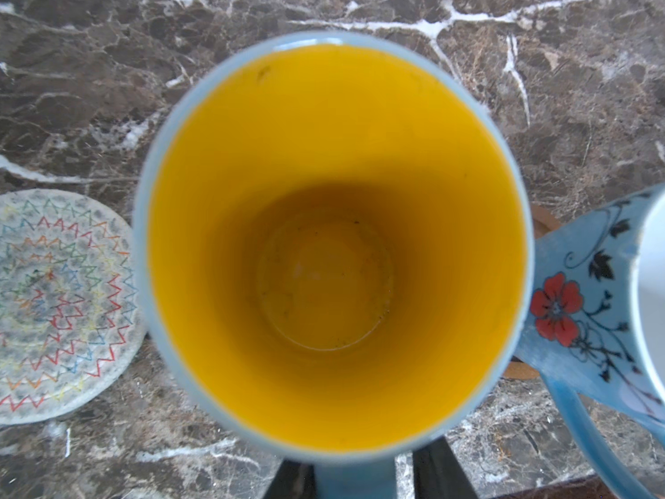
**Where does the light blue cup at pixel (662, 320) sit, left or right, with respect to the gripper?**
Right.

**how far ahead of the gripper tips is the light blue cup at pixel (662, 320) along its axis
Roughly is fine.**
Roughly 0.05 m.

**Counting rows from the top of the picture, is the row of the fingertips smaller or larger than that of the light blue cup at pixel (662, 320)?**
Larger.

